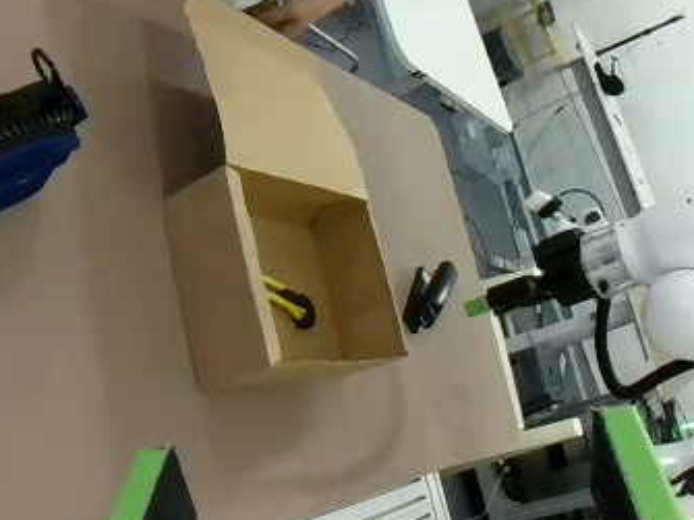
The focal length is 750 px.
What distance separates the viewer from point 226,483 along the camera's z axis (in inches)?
25.08

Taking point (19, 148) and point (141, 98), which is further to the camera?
point (141, 98)

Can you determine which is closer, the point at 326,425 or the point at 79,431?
the point at 79,431

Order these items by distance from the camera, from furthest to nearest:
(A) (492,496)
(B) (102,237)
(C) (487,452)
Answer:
1. (A) (492,496)
2. (C) (487,452)
3. (B) (102,237)

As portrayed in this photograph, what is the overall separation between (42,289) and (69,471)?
0.138 meters

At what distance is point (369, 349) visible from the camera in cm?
82.8

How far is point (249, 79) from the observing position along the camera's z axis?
727mm

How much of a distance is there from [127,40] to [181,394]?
351 millimetres

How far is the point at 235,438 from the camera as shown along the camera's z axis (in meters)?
0.665

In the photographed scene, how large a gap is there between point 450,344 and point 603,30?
12.676ft

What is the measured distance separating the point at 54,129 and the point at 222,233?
7.91 inches

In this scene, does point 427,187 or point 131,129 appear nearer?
point 131,129

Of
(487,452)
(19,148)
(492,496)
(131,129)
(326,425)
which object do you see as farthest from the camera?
(492,496)

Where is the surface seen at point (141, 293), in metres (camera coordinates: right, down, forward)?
(-0.176, 0.029, 0.627)

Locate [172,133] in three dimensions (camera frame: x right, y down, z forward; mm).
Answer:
(-173, -124, 724)

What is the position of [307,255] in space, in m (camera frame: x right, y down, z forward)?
(-0.045, -0.005, 0.854)

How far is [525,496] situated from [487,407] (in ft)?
6.129

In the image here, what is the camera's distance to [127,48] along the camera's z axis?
27.80 inches

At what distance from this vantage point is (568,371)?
3.352 m

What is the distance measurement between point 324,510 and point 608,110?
301.7 centimetres

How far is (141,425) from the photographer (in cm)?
57.8

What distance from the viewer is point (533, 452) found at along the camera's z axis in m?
2.816

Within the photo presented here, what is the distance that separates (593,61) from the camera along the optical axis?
3.380m
